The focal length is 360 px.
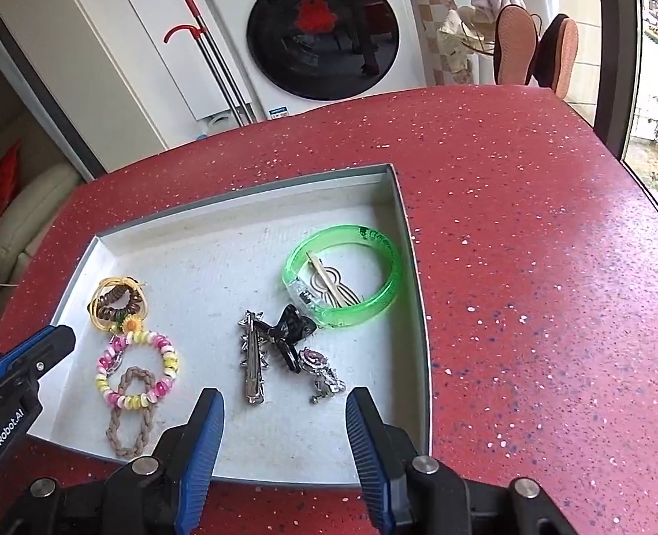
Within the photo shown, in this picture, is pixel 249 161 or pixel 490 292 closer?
pixel 490 292

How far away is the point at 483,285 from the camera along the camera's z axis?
211 mm

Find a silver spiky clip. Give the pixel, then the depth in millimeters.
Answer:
[252,360], 196 millimeters

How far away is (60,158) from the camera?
101.4cm

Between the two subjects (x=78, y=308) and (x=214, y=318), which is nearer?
(x=214, y=318)

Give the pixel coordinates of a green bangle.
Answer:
(385, 273)

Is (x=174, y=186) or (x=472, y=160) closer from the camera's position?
(x=472, y=160)

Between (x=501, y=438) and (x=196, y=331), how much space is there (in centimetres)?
20.4

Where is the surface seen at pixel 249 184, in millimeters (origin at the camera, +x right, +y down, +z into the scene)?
(-77, -84, 343)

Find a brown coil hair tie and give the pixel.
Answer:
(118, 299)

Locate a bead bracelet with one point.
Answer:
[168, 360]

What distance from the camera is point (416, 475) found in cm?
7.1

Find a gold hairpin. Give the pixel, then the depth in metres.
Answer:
(330, 280), 0.230 metres

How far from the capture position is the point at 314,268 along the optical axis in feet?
0.779

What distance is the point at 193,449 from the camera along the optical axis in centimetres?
7.8

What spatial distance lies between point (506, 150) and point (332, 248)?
197mm

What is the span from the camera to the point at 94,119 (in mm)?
878

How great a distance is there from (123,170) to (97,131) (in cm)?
66.3

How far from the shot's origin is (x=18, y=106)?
3.160ft

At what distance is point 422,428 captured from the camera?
14.8cm

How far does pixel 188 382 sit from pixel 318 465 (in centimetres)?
10.2

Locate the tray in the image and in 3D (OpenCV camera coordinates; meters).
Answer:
[414, 285], at (0.046, 0.009, 0.186)

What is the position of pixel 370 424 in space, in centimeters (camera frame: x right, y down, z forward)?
(1.2, 4.3, 9.1)
